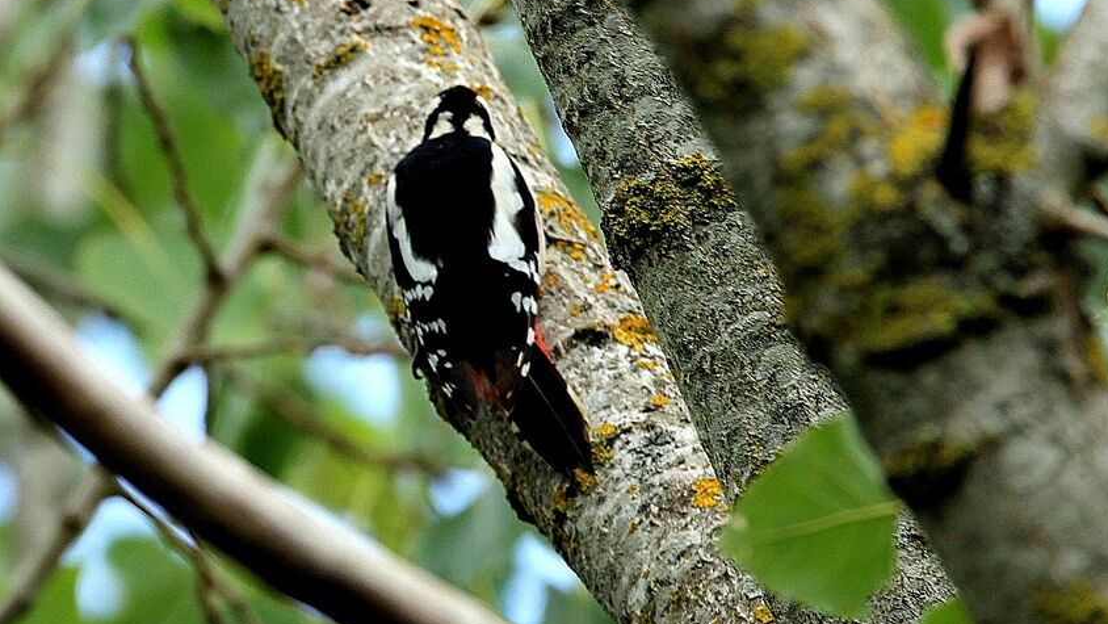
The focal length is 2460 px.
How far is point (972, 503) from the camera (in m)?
0.983
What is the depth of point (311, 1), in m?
1.539
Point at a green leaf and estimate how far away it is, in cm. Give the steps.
Position in the image: (819, 522)
Edge pixels: (808, 603), (830, 419)
Apparent size = √((830 - 808)² + (603 - 419)²) = 185 px
Real size ≈ 8.8 cm
Distance = focal length · real size / apparent size = 2460 · 8.8 / 185 = 117.0 cm
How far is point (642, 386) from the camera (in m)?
1.441
